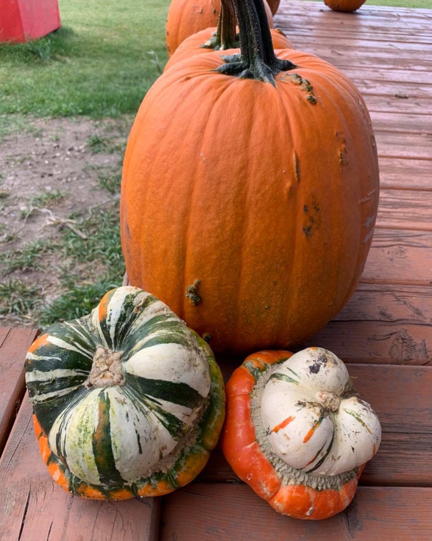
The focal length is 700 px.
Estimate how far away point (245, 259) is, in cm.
79.4
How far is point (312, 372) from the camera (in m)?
0.745
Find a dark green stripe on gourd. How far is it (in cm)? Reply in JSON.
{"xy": [104, 444], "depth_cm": 65.7}
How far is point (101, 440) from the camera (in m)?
0.656
